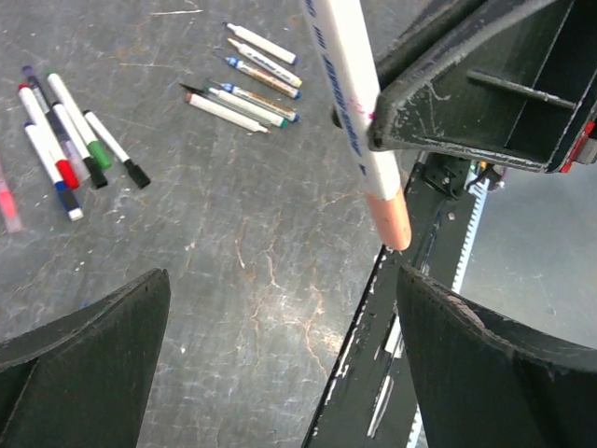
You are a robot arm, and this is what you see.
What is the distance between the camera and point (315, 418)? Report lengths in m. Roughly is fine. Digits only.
0.44
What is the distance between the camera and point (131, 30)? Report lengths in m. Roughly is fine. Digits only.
0.48
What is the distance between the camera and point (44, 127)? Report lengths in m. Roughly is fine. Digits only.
0.41
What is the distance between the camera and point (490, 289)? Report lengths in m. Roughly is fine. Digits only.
0.59
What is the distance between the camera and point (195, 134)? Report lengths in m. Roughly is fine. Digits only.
0.48
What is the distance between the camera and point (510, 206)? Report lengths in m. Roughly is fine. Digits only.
0.66
